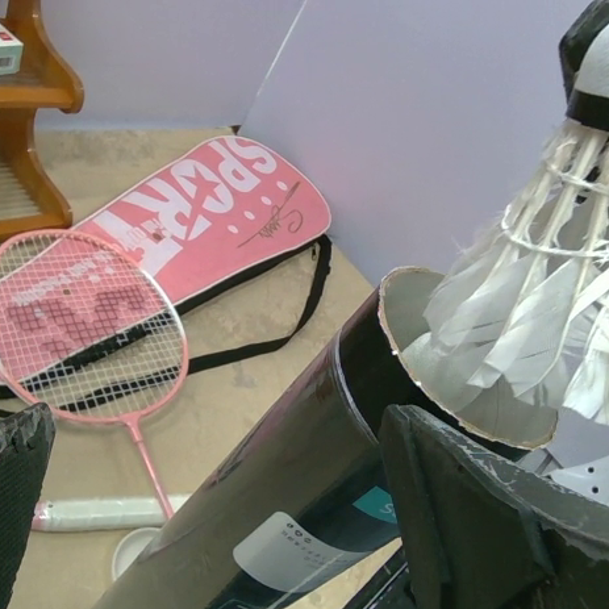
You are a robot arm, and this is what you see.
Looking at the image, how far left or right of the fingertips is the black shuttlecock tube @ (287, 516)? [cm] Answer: Best guess: 1.8 cm right.
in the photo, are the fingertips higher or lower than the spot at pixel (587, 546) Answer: The fingertips are higher in the photo.
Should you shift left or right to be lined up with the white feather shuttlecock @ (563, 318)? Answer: Easy: right.
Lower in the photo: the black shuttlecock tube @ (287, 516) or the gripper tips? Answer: The black shuttlecock tube @ (287, 516) is lower in the photo.
